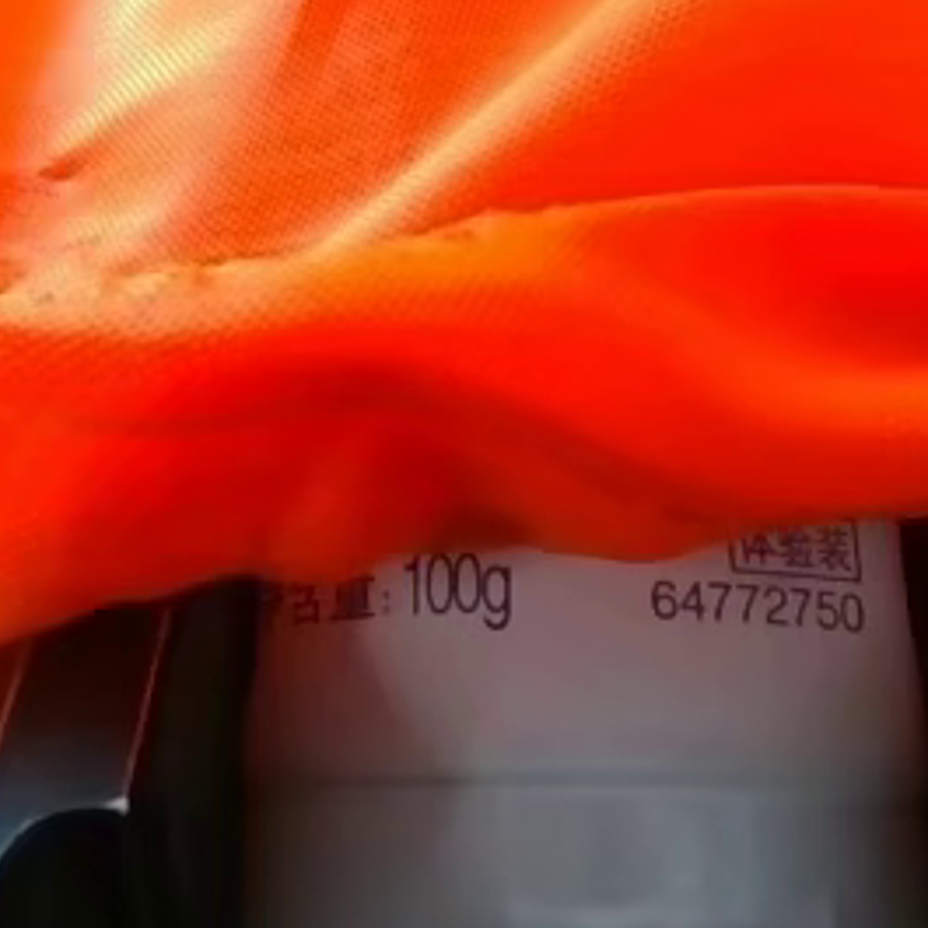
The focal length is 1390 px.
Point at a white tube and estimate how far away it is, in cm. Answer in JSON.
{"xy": [586, 824], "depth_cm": 6.7}
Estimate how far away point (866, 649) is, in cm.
7.2
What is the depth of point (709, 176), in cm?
6.1
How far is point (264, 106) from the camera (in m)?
0.083
